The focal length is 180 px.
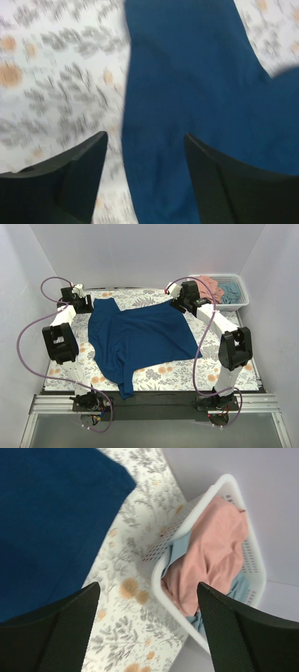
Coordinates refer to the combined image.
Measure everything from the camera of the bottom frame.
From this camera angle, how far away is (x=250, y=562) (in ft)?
1.534

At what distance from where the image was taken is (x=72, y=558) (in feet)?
0.900

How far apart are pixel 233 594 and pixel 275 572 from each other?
0.124 metres

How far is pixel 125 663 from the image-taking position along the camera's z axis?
0.365 metres

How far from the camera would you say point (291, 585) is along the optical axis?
0.465 meters

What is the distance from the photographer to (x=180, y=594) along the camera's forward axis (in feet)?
0.915

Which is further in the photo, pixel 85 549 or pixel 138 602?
pixel 138 602

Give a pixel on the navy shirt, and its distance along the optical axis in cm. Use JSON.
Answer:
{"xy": [47, 518], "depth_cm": 24.6}

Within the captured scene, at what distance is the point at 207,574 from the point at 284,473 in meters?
0.199

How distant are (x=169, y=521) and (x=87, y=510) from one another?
17.5cm

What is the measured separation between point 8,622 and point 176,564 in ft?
0.751

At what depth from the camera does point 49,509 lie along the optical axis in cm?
24.7

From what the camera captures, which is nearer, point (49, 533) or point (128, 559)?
point (49, 533)

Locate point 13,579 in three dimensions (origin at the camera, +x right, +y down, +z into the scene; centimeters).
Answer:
(-17.3, 2.1, 23.1)

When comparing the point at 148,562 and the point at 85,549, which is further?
the point at 148,562

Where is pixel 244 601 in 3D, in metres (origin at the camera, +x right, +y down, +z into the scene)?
(0.254, 0.105, 0.486)

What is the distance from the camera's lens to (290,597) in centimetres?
45.1

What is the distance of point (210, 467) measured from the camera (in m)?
0.348
